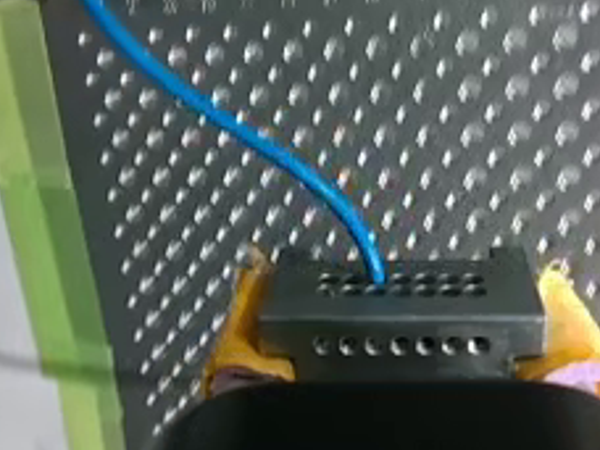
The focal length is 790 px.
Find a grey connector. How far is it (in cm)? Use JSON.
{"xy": [401, 311], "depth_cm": 11.1}
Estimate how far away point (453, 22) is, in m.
0.33
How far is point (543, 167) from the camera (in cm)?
33.6
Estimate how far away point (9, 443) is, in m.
0.49
